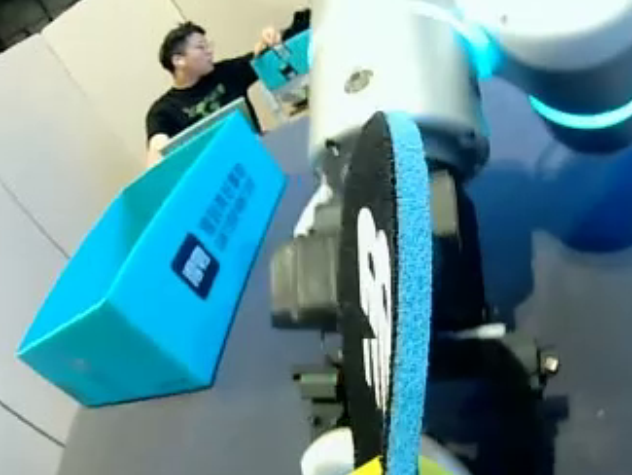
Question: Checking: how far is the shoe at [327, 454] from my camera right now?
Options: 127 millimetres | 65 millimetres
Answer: 127 millimetres

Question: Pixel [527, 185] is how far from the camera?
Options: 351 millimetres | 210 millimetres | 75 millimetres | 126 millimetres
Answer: 351 millimetres

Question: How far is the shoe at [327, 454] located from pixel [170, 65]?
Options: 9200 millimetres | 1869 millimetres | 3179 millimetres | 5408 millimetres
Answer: 1869 millimetres

